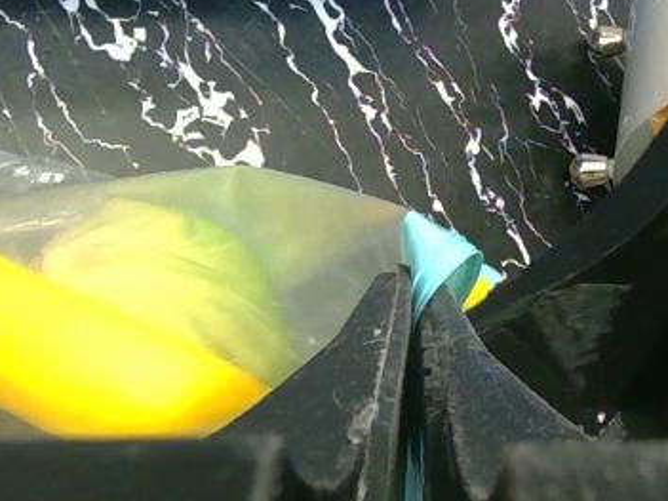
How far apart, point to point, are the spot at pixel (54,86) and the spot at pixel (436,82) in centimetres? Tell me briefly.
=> They're about 23.7 centimeters apart.
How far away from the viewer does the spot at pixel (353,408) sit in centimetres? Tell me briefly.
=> Its depth is about 8.9 centimeters.
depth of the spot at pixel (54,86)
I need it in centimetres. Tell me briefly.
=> Close to 38.3 centimeters.
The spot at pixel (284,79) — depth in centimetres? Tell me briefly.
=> About 45.3 centimeters from the camera.
